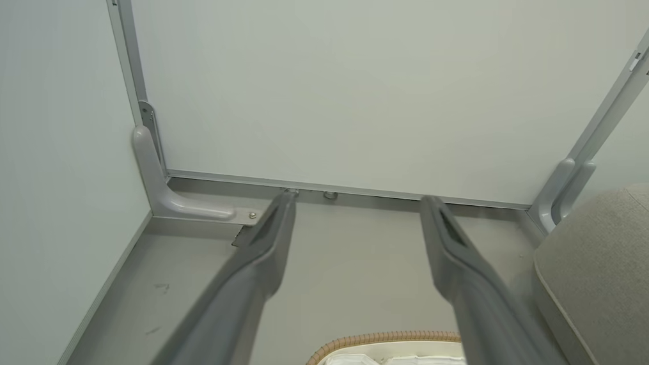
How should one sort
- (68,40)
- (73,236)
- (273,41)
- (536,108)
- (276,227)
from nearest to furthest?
(276,227)
(68,40)
(73,236)
(273,41)
(536,108)

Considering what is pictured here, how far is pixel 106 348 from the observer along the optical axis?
497 millimetres

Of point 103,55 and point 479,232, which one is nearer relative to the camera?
point 103,55

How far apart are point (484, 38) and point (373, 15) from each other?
0.219 metres

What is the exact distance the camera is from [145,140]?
53.4cm

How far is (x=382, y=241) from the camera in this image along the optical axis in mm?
752

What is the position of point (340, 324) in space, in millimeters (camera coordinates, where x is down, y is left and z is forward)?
(264, -31, 571)

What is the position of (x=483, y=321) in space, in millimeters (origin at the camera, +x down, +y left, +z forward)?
(30, -34, 63)

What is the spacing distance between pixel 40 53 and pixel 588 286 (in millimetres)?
790

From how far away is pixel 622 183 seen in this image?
0.775 metres

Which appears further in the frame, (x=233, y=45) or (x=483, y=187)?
(x=483, y=187)

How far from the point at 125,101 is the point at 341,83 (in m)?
0.367

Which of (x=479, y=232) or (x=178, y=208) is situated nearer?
(x=178, y=208)

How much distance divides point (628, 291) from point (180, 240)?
797 millimetres

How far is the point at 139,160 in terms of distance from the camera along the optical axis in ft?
1.790

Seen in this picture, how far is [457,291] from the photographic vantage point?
0.074 m

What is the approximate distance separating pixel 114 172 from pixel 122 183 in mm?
29

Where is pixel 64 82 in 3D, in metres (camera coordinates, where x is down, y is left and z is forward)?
(-0.114, 0.296, 0.366)

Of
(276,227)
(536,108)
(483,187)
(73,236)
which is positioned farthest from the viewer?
(483,187)

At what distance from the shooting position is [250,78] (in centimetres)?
60.9

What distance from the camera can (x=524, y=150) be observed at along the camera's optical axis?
2.338 feet

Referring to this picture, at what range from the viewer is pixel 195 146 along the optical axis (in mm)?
695

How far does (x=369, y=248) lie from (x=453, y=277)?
667 mm
